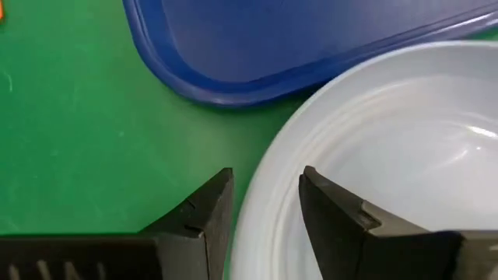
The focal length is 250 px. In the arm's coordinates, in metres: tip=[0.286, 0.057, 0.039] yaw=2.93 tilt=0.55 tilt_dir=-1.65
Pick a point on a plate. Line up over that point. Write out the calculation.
Plate: at (389, 155)
Where the gripper would land: (270, 184)
Offset right in the picture ~ 0.074 m
Offset up in the picture ~ 0.018 m
Picture right, in the arm's axes = (cos(yaw), sin(yaw)) = (cos(2.93), sin(2.93)) = (-0.978, 0.210)
Picture up, in the arm's axes = (-sin(yaw), cos(yaw)) = (-0.210, -0.978)
Move = offset right * picture right + offset up * picture up = 0.074 * (-0.978, 0.210) + 0.018 * (-0.210, -0.978) = (-0.076, -0.002) m
New position = tip + move = (0.286, 0.057) + (-0.076, -0.002) = (0.210, 0.055) m
Length of the move = sqrt((-0.076)**2 + (-0.002)**2) = 0.076 m
Lined up before moving (within 0.02 m)? 0.076 >= 0.02, so no
